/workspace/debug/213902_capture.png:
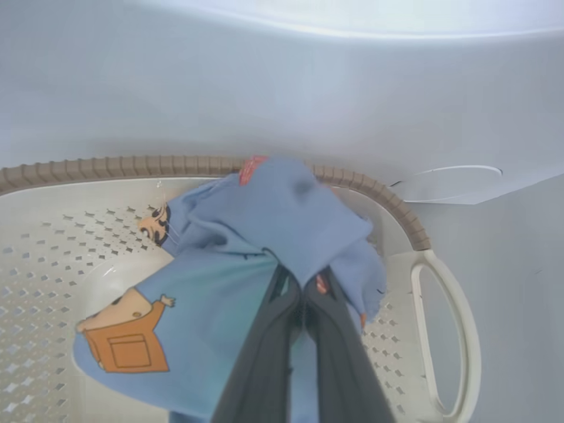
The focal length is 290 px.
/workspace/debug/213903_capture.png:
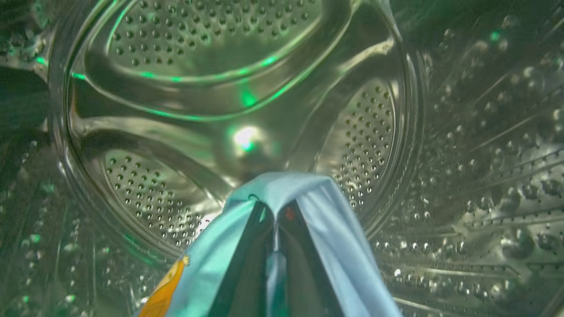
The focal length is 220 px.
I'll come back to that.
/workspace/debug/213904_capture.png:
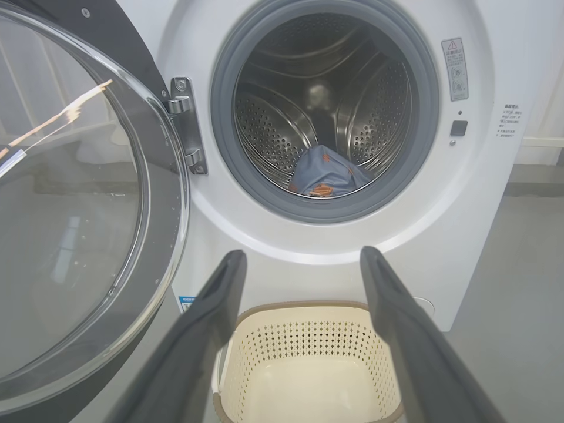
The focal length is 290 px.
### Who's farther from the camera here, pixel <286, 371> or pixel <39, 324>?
pixel <286, 371>

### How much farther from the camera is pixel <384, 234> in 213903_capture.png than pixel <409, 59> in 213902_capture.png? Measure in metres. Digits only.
0.202

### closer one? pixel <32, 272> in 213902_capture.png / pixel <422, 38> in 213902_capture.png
pixel <422, 38> in 213902_capture.png

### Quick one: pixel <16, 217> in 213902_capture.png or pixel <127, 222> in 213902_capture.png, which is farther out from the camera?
pixel <127, 222> in 213902_capture.png

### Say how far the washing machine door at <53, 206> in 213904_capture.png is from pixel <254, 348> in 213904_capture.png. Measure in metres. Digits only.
0.419

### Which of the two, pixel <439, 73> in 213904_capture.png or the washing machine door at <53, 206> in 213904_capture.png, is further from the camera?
pixel <439, 73> in 213904_capture.png

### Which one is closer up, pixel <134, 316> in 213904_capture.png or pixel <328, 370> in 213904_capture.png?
pixel <134, 316> in 213904_capture.png

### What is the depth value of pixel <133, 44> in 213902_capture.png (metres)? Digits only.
0.105

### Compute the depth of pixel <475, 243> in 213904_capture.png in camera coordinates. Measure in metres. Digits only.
0.480

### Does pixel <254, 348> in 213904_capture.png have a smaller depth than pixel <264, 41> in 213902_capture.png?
No

